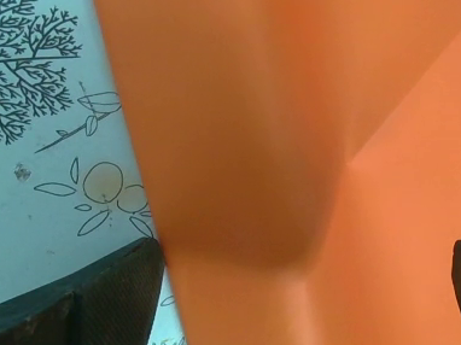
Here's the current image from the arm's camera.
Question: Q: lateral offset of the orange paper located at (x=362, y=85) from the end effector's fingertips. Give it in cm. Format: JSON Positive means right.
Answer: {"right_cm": 2.1}

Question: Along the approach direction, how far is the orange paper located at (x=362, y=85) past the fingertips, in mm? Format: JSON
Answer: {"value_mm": 62}

